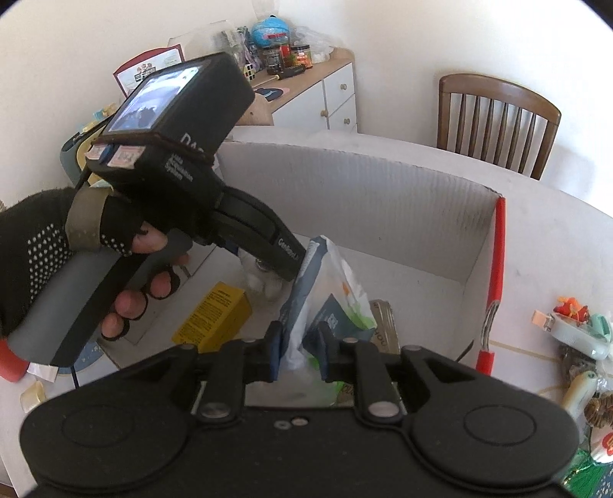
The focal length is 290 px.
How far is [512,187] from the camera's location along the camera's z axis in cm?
32.5

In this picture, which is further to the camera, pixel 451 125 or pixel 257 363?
pixel 451 125

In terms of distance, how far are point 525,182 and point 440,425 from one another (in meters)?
0.453

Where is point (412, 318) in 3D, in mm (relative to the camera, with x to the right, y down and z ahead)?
(97, 50, 234)

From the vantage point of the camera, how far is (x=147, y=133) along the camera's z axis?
0.307 ft

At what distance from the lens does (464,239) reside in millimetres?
208

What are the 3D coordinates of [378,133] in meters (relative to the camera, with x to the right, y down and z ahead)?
(0.320, -0.530, 1.070)

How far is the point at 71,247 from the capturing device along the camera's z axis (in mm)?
101

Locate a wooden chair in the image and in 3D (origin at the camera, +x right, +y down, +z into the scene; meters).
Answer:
(498,123), at (0.695, -0.489, 0.739)

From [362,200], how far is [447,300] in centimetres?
12.0

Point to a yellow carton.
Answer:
(215, 318)

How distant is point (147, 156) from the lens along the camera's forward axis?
0.309 feet

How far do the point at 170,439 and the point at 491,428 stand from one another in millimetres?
66

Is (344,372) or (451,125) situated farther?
(451,125)

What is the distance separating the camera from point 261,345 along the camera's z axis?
3.86 inches

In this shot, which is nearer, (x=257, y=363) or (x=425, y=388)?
(x=425, y=388)

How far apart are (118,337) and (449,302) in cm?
26.2

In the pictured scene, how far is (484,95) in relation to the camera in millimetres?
675

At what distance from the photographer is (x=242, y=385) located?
0.217ft

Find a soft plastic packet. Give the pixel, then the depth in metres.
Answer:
(325, 290), 0.130 metres
